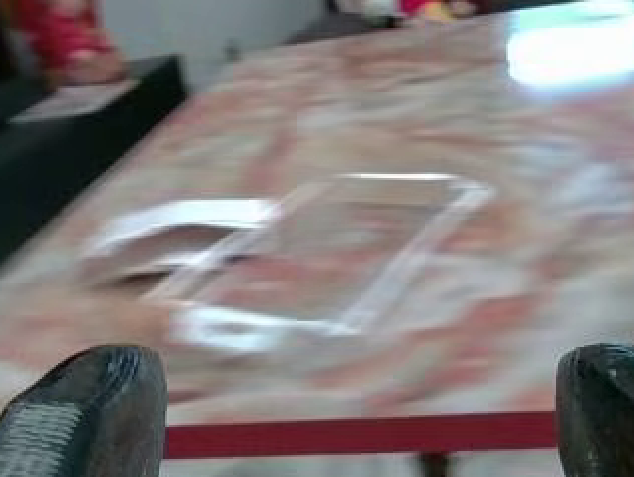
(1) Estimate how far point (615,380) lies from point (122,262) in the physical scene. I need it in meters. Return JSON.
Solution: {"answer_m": 0.405}
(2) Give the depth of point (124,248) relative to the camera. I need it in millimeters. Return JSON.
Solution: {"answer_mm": 464}
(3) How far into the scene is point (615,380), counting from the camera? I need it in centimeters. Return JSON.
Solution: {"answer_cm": 8.5}
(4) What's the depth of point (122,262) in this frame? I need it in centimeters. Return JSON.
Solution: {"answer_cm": 46.3}
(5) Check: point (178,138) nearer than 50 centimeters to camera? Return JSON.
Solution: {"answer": false}
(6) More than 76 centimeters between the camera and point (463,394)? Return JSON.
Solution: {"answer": false}
